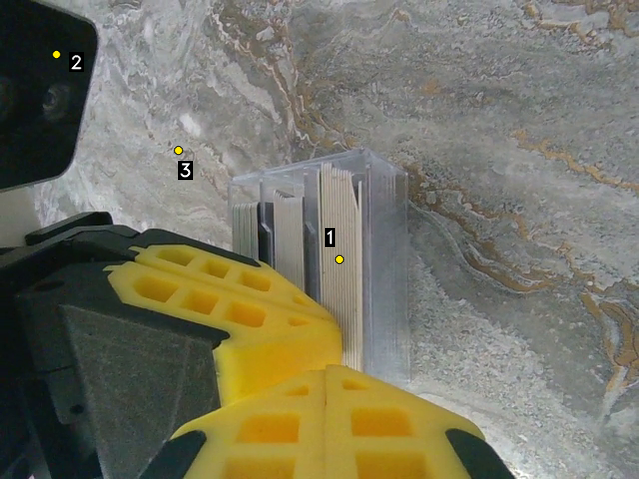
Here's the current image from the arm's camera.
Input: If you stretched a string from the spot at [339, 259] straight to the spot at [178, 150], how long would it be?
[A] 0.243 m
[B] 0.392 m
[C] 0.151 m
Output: A
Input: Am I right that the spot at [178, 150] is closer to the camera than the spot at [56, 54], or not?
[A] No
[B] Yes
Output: A
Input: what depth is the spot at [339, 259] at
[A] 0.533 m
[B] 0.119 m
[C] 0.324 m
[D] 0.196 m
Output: B
